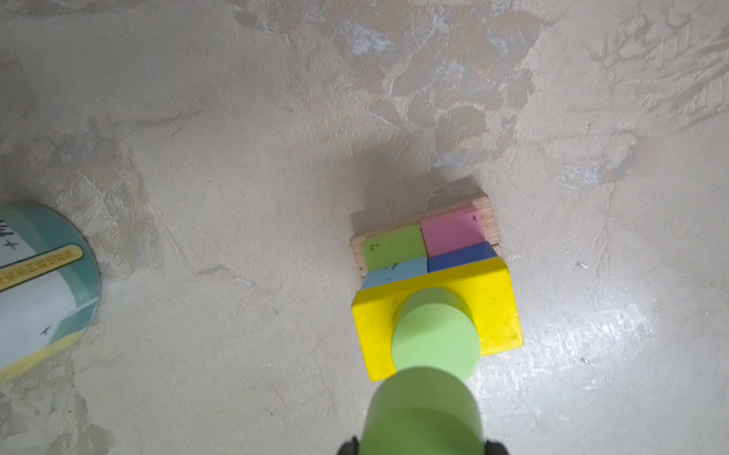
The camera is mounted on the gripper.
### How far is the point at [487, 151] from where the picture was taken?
8.1 inches.

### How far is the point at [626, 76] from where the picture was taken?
7.4 inches.

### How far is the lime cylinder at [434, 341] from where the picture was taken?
5.3 inches.

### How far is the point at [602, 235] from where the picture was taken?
8.1 inches.

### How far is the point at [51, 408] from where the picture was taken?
10.7 inches.

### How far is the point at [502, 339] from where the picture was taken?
5.8 inches.

